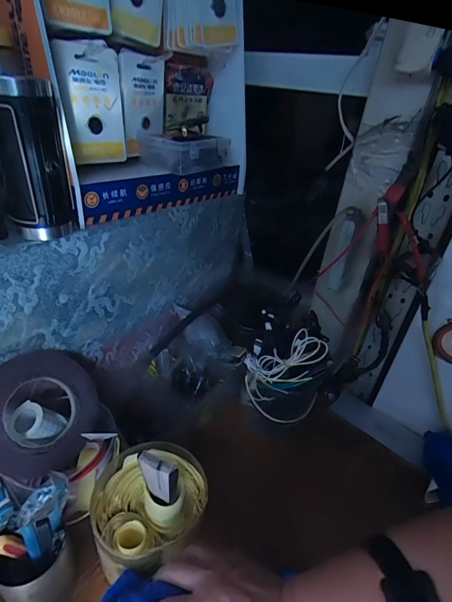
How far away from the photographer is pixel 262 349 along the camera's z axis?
20.92 inches

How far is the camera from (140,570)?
334mm

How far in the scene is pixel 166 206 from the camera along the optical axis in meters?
0.519

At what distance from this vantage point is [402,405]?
2.041 ft

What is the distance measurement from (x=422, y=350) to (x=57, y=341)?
570 millimetres

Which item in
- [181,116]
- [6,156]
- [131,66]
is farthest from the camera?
[181,116]

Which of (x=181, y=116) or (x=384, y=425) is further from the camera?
(x=384, y=425)

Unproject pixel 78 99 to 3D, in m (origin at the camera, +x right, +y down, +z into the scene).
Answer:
(-0.176, -0.241, 0.407)

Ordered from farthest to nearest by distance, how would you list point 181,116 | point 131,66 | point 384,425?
1. point 384,425
2. point 181,116
3. point 131,66

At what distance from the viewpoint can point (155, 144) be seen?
0.486 m

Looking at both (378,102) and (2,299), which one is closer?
(2,299)

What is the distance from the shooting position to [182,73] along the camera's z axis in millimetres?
533

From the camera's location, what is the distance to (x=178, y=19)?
0.475 m

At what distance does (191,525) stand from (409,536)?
21.7 cm

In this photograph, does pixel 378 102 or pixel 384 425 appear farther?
pixel 384 425

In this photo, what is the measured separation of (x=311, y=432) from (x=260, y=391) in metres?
0.166

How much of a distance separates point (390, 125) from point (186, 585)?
22.83 inches

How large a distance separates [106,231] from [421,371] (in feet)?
1.835

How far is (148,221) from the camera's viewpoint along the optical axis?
48.1 cm

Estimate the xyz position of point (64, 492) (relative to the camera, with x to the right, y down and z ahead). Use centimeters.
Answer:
(-15.6, 18.6, 32.9)

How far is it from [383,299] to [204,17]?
1.696 feet

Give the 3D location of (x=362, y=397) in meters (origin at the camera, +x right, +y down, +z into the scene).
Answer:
(0.288, 0.204, 0.718)

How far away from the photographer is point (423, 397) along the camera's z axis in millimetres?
604
